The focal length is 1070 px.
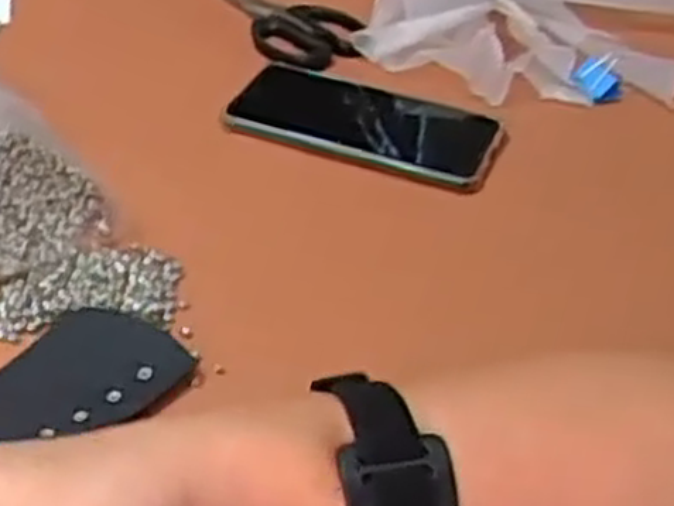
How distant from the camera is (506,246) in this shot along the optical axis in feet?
2.362

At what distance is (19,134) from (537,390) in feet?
1.080

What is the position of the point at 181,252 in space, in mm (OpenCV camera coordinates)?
(-103, 0, 707)

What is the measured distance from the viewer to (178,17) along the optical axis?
737 millimetres

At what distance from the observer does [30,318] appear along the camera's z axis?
48.7cm

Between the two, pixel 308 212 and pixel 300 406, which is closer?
pixel 300 406

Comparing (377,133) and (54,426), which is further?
(377,133)

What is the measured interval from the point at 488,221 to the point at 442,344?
0.094 meters

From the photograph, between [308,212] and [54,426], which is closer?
[54,426]

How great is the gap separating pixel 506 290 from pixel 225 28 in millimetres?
263

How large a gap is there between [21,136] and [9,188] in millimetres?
35

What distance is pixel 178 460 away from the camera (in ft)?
1.052

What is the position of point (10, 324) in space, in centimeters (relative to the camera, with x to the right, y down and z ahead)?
(-15.0, 3.3, 48.6)

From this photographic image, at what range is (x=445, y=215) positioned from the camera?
70.9 cm

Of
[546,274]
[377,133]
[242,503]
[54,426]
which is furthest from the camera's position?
[546,274]

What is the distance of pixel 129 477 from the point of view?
31.1 centimetres

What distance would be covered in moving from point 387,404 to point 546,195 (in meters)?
0.376

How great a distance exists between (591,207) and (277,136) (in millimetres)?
228

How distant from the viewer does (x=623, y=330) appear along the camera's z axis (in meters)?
0.744

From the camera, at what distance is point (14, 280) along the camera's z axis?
0.503m

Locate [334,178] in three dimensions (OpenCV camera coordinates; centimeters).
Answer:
(-0.2, -4.8, 69.3)

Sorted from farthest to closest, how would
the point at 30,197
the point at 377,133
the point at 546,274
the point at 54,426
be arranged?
the point at 546,274 > the point at 377,133 > the point at 30,197 > the point at 54,426

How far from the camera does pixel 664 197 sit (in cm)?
70.8
